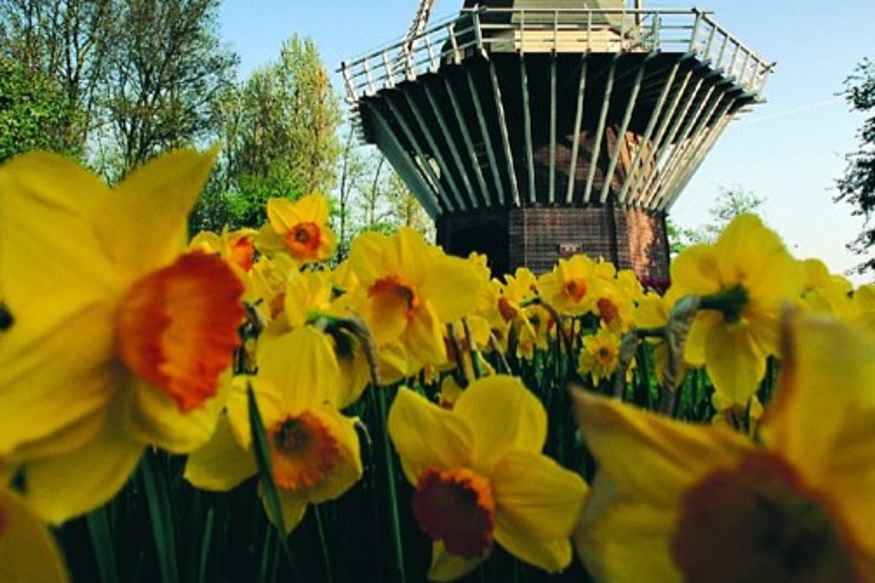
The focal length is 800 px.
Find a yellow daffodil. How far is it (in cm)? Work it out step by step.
Location: (101, 324)
Edge pixels: (84, 512), (129, 174)
Size in pixels = sqrt((129 - 84)**2 + (512 - 174)**2) = 341 px
Physical size ~ 9.0 cm
Distance = focal length * physical size / size in pixels = 800 * 9.0 / 341 = 21.1 cm
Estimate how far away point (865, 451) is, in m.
0.17
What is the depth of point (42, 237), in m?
0.21
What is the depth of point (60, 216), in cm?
21.4
